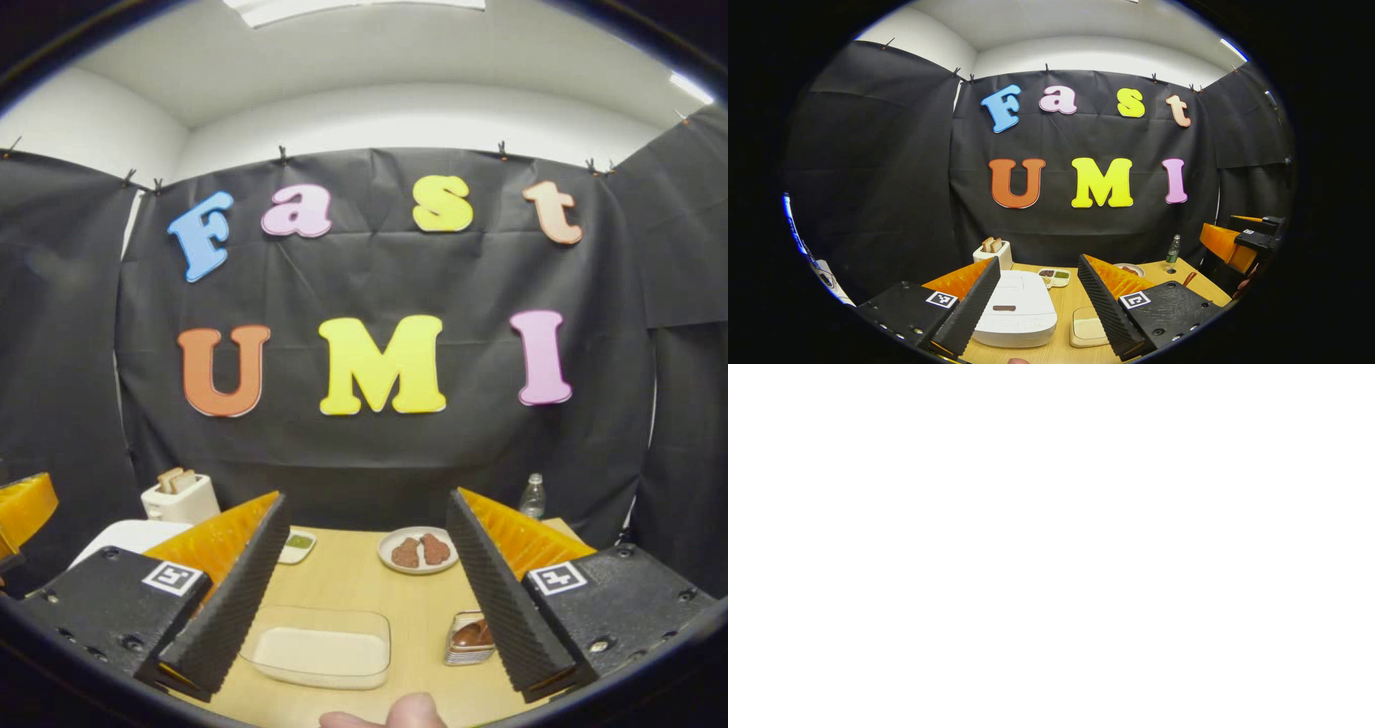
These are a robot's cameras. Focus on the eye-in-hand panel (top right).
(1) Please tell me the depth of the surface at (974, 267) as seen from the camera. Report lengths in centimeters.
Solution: About 10.6 cm
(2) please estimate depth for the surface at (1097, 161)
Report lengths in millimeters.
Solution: About 861 mm
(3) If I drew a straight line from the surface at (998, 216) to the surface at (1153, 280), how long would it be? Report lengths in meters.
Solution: About 0.846 m
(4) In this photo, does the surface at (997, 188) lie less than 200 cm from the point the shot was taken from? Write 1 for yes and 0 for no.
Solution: 1
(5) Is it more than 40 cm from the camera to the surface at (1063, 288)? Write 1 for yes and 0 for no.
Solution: 1
